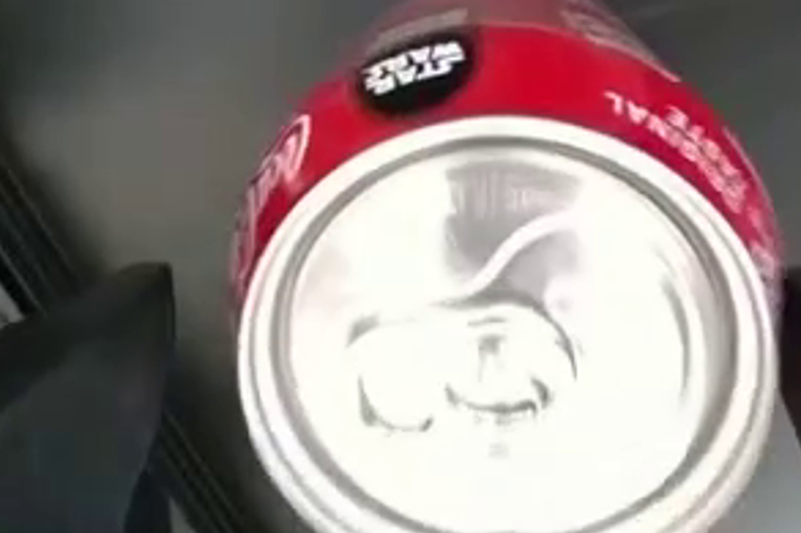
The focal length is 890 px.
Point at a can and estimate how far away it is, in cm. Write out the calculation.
Pixel: (504, 263)
Endpoints: (302, 109), (714, 521)
Span in pixels = √((714 - 302)² + (521 - 109)²) = 583 px
Physical span ≈ 6.0 cm
Distance = focal length × physical span / span in pixels = 890 × 6.0 / 583 = 9.2 cm
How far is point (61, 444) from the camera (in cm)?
7.6
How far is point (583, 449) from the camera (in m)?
0.090
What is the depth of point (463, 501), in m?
0.093
